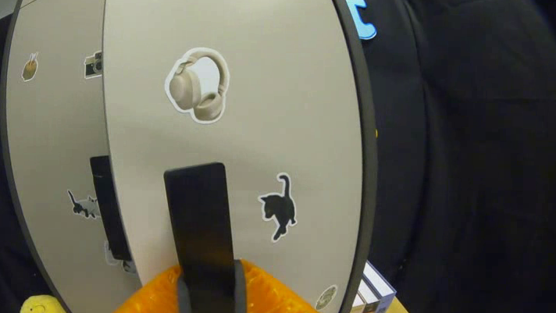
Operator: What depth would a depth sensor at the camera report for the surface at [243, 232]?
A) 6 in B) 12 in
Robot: A)
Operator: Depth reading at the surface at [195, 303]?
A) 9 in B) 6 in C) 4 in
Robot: C)
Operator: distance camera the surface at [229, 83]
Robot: 6 in
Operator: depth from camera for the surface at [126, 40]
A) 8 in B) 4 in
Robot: B)
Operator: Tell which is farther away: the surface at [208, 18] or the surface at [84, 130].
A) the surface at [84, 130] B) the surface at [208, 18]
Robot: A)
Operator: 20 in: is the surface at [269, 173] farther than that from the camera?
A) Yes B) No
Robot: B)
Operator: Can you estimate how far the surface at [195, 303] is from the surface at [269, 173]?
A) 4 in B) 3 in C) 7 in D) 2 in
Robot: A)
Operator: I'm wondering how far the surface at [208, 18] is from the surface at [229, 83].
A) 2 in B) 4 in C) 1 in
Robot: A)
